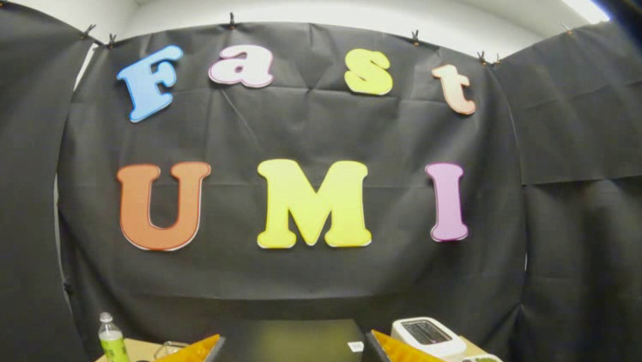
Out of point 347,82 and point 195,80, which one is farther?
point 347,82

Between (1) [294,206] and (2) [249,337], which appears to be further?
(1) [294,206]

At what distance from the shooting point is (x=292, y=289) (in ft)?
2.417

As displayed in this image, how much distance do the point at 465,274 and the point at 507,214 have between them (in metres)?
0.339

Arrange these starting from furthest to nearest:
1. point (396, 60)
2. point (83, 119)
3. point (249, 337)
point (396, 60) → point (83, 119) → point (249, 337)

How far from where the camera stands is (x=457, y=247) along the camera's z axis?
0.873m

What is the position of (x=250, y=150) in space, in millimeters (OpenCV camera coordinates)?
(-221, -118, 874)

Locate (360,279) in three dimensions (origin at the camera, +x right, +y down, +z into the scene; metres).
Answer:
(0.120, 0.327, 0.773)

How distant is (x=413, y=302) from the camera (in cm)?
78.9

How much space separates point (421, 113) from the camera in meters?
1.025

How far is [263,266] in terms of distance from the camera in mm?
755

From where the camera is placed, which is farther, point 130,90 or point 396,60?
point 396,60

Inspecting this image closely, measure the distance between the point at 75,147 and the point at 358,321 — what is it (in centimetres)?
119.3

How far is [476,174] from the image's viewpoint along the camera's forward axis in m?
0.966

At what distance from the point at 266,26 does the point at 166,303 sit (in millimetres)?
1272

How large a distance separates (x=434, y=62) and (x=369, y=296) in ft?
3.874

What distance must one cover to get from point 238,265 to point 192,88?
2.389 feet

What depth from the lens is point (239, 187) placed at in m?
0.826

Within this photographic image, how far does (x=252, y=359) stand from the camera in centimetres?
34.4

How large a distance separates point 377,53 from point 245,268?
1091 mm

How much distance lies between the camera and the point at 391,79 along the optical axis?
1.058 metres

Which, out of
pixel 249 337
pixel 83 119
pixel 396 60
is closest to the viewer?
pixel 249 337

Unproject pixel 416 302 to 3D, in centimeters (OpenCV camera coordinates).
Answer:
(32.2, 43.0, 79.2)
